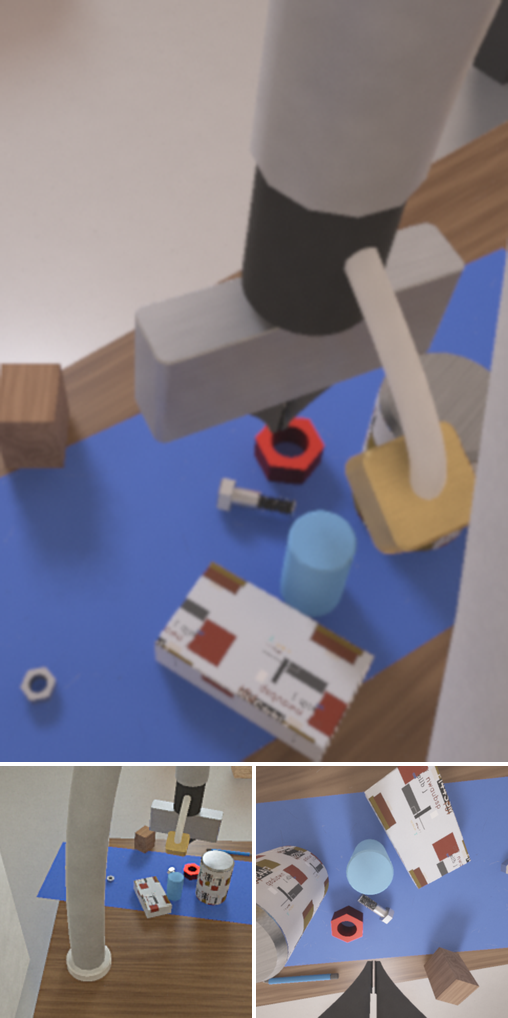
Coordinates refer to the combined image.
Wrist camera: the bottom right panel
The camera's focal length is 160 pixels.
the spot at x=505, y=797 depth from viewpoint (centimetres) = 16.0
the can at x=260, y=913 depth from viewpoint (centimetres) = 7.6
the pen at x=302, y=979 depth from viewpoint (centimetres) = 24.5
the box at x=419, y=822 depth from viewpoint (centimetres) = 13.9
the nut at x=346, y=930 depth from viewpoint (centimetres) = 20.7
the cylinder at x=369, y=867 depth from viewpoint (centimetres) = 11.7
